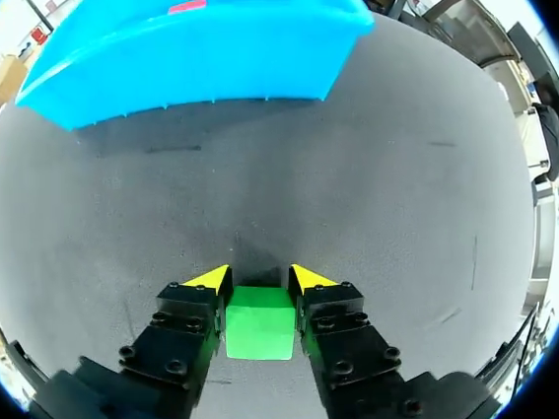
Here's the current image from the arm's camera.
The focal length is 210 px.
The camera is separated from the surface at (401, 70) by 13 cm.
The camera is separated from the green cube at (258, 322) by 8 cm.
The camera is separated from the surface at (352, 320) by 7 cm.
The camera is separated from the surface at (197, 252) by 11 cm.
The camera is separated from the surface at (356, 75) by 13 cm.
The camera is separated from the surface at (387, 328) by 11 cm.
